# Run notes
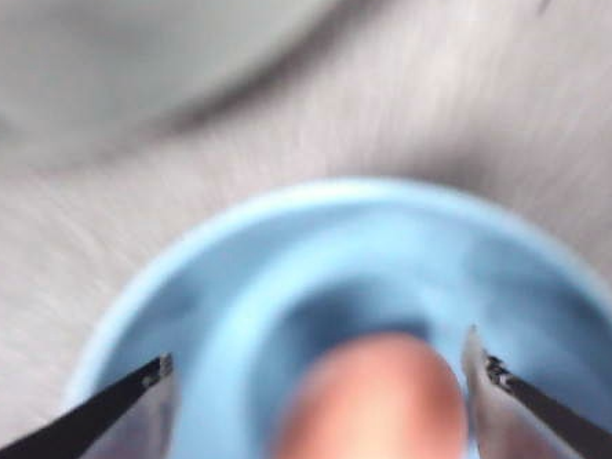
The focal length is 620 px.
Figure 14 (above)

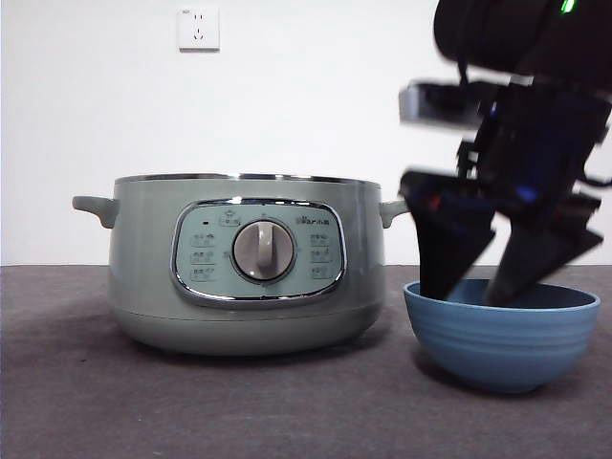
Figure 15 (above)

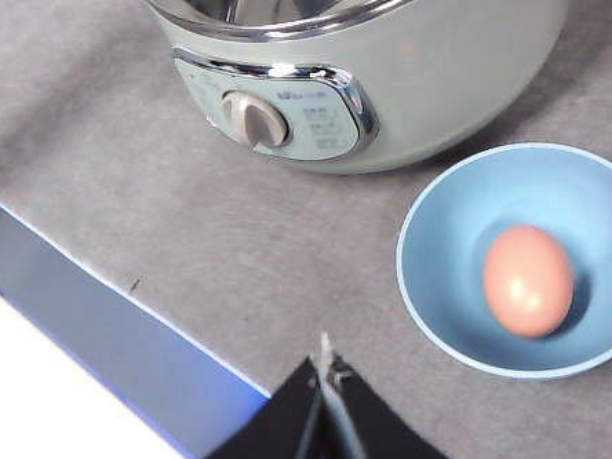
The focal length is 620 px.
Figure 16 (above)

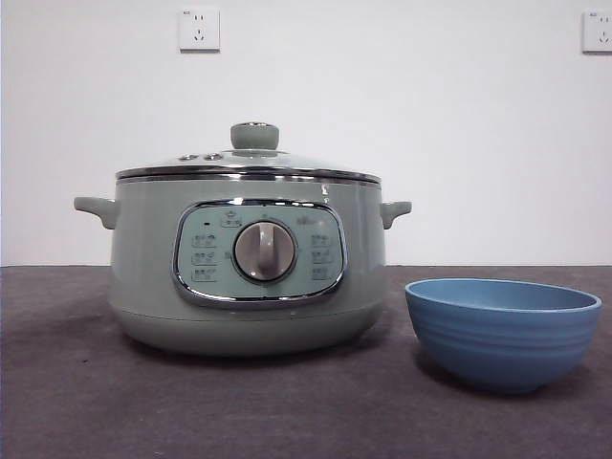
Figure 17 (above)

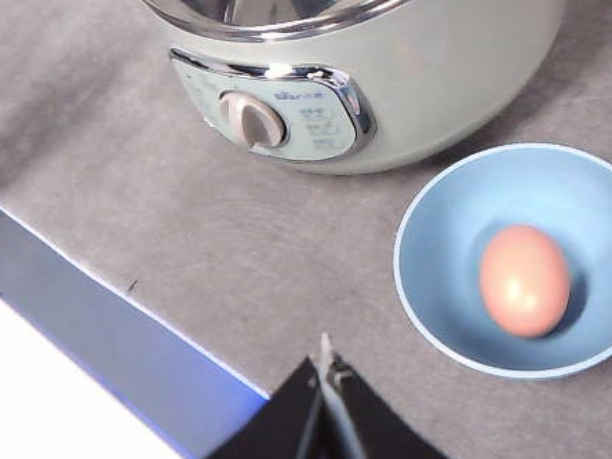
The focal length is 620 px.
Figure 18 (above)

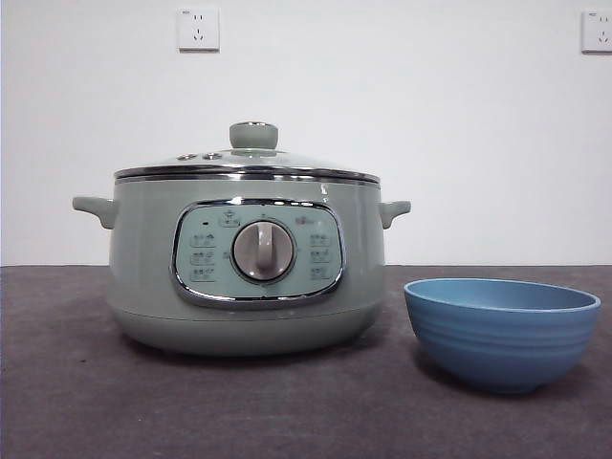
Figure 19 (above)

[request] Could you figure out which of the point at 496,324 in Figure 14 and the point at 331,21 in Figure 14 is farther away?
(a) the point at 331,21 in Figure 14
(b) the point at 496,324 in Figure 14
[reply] a
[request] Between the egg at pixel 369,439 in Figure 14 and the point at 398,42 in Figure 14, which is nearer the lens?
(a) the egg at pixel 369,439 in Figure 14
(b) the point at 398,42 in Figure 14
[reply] a
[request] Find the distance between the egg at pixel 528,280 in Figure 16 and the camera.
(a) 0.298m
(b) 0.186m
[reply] a
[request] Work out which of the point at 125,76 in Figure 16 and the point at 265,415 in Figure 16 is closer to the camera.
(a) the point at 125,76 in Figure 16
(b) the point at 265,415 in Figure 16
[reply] b
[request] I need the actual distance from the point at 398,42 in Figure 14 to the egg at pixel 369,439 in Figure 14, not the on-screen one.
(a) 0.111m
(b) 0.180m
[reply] a
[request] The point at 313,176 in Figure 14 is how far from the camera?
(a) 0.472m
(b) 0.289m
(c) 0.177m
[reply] c
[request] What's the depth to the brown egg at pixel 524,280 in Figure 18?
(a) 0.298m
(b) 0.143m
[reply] a
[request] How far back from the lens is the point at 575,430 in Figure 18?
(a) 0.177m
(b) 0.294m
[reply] b
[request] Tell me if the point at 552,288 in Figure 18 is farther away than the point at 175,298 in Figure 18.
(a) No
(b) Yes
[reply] a
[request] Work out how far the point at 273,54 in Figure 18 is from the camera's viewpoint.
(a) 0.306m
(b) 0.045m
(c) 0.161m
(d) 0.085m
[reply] a
